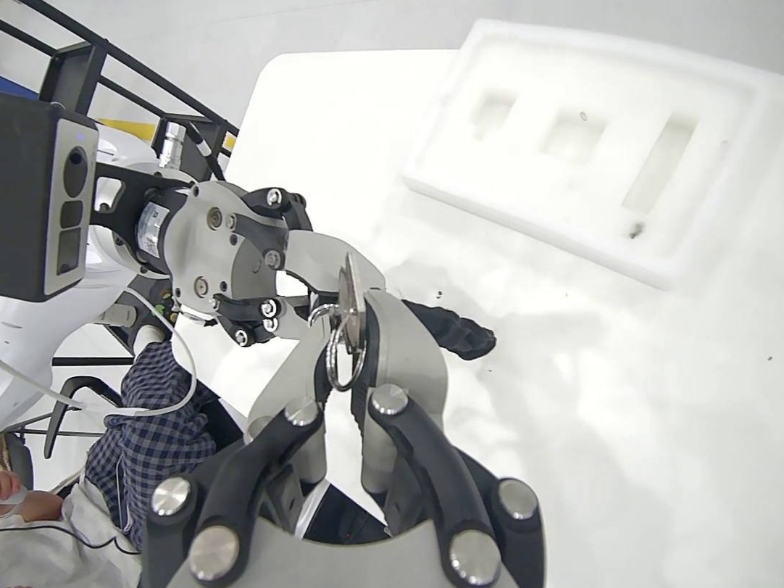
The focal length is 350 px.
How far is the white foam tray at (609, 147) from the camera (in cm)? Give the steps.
Actual size ≈ 21.4 cm
Edge pixels: (545, 241), (627, 38)
Apparent size = √((627 − 545)² + (241 − 38)²) = 219 px
Distance from the camera = focal length × actual size / apparent size = 350 × 21.4 / 219 = 34.2 cm
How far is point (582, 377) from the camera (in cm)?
34.2
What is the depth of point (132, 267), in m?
0.229
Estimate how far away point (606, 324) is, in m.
0.335
